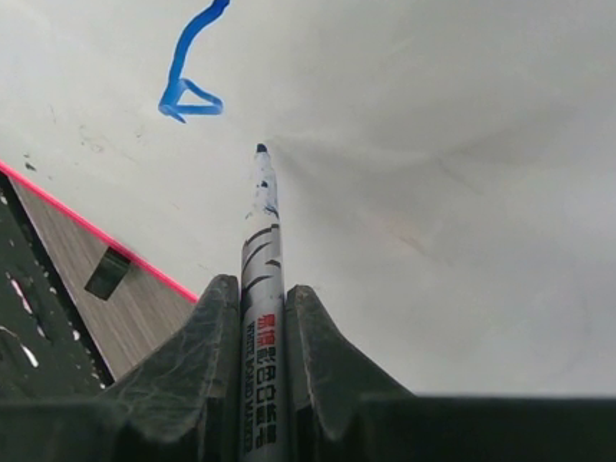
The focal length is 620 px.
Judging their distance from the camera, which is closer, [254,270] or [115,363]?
[254,270]

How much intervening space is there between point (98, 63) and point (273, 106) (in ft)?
0.219

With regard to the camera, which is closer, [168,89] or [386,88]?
[386,88]

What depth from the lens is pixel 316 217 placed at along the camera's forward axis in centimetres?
21.0

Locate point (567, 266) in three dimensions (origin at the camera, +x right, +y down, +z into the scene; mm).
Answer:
(72, 10, 175)

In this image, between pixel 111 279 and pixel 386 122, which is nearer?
pixel 386 122

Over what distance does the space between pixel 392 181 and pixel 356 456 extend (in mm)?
145

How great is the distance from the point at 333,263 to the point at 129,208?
9.6cm

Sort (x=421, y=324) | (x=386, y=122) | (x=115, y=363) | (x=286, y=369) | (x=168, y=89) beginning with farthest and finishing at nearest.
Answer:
(x=115, y=363) → (x=421, y=324) → (x=168, y=89) → (x=386, y=122) → (x=286, y=369)

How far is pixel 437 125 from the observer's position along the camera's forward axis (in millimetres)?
160

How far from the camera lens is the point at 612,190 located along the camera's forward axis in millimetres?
151

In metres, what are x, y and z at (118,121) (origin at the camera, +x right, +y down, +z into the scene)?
(-0.069, -0.040, 0.222)

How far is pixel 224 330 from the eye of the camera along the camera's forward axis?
109 mm

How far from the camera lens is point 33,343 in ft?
1.087

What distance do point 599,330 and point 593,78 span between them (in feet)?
0.285

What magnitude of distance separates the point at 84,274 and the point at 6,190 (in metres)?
0.061

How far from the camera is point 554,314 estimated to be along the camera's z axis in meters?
0.192

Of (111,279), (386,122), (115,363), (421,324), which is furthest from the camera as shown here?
(115,363)

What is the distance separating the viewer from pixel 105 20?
0.187 m

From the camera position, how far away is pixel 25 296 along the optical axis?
32.8cm

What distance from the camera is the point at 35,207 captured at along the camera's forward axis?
1.053 feet

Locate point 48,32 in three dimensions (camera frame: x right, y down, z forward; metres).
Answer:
(-0.088, -0.067, 0.204)

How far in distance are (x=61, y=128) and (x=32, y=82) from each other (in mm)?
21
